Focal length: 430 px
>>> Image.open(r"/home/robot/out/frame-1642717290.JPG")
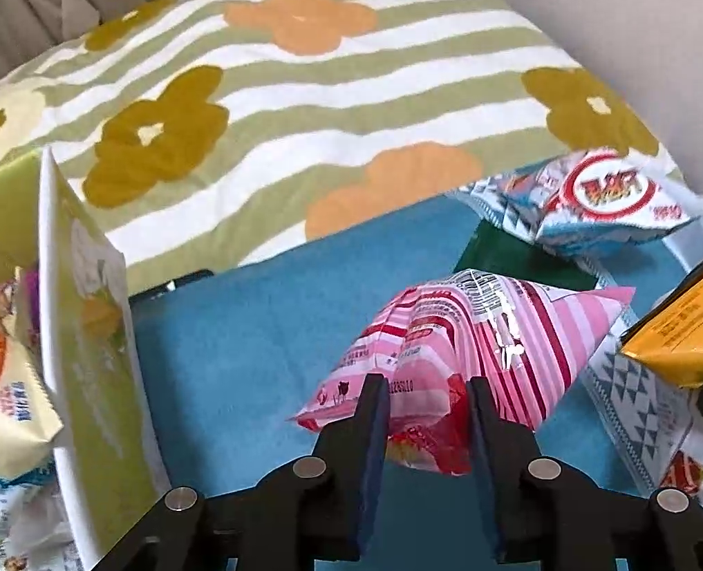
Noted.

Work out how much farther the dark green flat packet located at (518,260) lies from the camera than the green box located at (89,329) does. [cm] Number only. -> 9.9
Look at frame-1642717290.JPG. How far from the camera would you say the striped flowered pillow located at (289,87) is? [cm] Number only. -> 59.9
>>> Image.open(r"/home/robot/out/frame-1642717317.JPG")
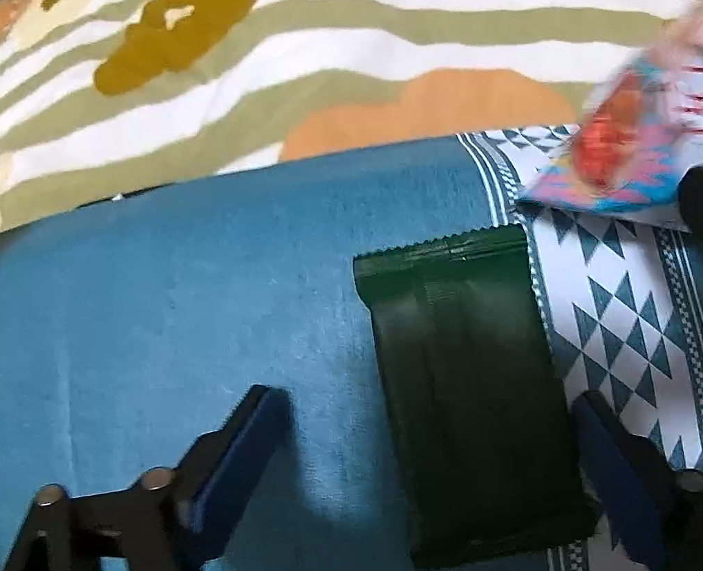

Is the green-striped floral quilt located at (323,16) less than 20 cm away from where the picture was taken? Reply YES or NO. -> NO
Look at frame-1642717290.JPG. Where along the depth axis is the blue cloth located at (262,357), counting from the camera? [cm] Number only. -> 26.2
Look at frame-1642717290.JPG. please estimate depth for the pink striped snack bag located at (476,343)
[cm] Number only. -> 13.3
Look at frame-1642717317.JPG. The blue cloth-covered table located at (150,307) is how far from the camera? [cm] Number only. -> 13.9
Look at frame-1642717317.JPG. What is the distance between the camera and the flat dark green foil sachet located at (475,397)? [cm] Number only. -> 10.1
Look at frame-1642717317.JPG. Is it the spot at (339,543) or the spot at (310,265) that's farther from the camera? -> spot at (310,265)
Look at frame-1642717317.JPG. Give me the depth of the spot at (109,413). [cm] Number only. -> 12.8
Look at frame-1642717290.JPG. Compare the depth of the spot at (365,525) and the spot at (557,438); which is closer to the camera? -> spot at (365,525)
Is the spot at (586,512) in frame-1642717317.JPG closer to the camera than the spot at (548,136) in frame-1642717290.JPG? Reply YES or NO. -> YES
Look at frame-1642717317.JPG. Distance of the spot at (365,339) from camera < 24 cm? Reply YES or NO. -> YES
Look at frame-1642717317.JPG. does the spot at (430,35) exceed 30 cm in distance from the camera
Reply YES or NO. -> YES
